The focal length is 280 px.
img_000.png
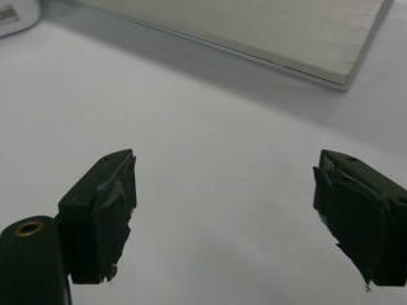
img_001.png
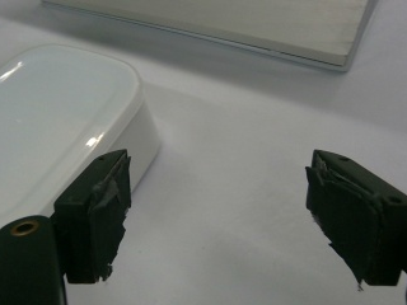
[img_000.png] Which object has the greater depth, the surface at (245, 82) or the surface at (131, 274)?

the surface at (245, 82)

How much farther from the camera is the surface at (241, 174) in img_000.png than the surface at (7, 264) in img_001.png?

14 cm

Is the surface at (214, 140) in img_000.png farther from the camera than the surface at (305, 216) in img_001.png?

yes

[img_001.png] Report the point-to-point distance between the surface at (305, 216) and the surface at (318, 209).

8 cm

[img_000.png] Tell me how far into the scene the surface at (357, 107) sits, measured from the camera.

21 cm

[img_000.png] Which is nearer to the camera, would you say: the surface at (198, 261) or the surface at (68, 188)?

the surface at (198, 261)

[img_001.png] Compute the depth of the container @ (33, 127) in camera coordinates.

15 cm

